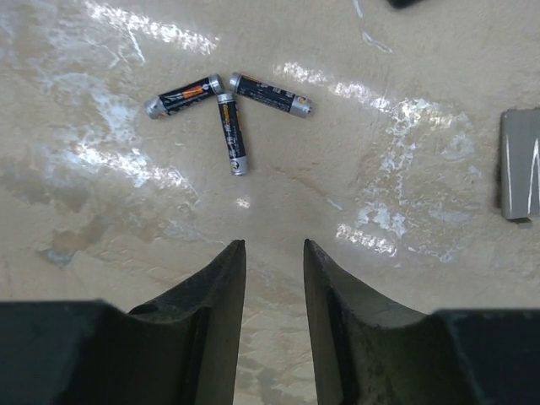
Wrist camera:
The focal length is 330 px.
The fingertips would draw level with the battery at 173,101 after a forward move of 6.8 cm.
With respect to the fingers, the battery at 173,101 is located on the left.
